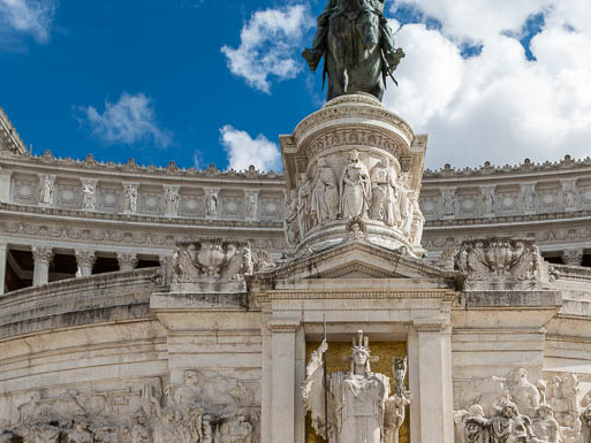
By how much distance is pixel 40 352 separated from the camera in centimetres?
2334

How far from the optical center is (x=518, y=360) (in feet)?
69.7

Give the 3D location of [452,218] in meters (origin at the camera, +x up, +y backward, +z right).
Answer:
(0.23, -74.37, 10.41)

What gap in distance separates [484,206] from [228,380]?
5526cm

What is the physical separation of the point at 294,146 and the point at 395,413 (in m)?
11.6

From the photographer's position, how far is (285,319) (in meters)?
21.1

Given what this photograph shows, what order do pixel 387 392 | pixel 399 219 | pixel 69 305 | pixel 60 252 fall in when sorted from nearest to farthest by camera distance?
pixel 387 392 < pixel 69 305 < pixel 399 219 < pixel 60 252

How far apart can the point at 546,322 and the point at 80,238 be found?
54.0m

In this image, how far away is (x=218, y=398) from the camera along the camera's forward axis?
2121cm

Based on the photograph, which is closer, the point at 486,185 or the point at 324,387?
the point at 324,387

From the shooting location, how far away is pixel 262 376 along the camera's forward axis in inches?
827

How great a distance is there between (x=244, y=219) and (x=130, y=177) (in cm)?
793

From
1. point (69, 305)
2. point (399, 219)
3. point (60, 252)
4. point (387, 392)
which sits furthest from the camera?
point (60, 252)

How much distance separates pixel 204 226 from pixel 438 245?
50.1 ft

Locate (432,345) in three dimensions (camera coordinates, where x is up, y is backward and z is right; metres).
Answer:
(-2.32, -20.81, 2.56)

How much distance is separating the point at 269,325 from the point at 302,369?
1.06 meters

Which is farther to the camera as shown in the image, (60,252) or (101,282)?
(60,252)

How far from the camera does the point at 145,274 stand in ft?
76.9

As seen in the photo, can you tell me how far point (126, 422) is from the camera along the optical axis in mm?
21704

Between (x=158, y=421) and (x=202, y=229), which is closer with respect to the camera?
(x=158, y=421)

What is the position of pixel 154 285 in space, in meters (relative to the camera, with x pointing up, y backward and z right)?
(-1.32, -23.00, -2.85)

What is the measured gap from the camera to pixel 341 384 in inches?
791

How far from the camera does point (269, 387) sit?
20.7 meters
